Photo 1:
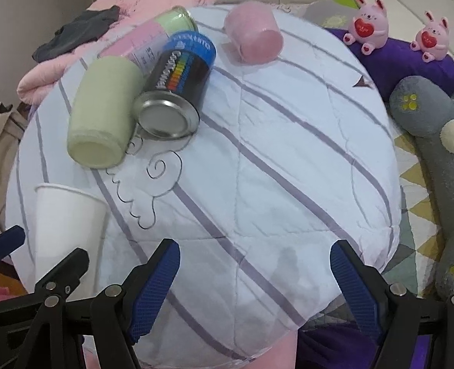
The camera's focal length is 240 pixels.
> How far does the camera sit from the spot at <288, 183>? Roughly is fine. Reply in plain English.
Close to 18 cm.
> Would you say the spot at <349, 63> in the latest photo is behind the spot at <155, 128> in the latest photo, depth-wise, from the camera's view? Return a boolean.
true
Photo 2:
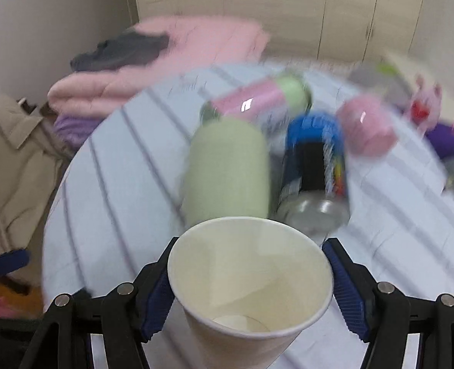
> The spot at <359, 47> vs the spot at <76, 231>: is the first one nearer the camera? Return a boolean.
false
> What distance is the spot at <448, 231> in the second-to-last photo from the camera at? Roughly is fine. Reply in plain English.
38 cm.
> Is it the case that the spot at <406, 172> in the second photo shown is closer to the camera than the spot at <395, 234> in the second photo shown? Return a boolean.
false
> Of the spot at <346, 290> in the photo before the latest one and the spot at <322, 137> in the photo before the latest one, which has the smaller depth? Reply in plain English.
That would be the spot at <346, 290> in the photo before the latest one.
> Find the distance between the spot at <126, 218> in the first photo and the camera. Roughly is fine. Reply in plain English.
About 20 cm from the camera.
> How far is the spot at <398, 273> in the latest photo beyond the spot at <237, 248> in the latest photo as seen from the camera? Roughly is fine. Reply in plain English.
Just about 5 cm.
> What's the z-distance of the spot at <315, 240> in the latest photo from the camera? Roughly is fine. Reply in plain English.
I'd say 20 cm.
